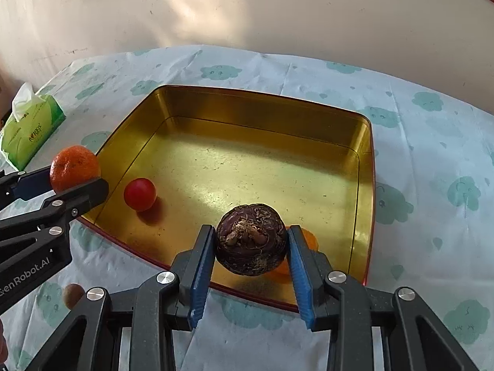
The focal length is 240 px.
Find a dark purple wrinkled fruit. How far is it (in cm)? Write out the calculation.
Position in the image: (251, 239)
Opposite edges: (216, 240), (287, 240)
Size in pixels = 287 - 216 = 71 px
Actual size ~ 3.4 cm
Distance = focal length * actual size / size in pixels = 240 * 3.4 / 71 = 11.5 cm
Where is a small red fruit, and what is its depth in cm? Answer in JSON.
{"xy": [139, 194], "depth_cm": 19.5}
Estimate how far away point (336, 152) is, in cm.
24.1
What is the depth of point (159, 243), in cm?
18.9
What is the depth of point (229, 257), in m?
0.11
